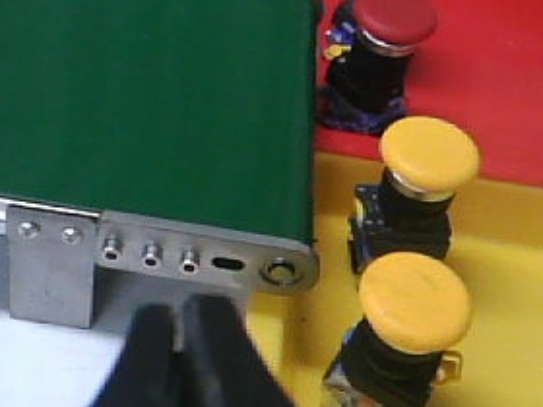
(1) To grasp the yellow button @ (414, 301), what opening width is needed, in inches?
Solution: 1.4 inches
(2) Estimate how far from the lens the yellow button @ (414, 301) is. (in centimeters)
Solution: 31.9 centimeters
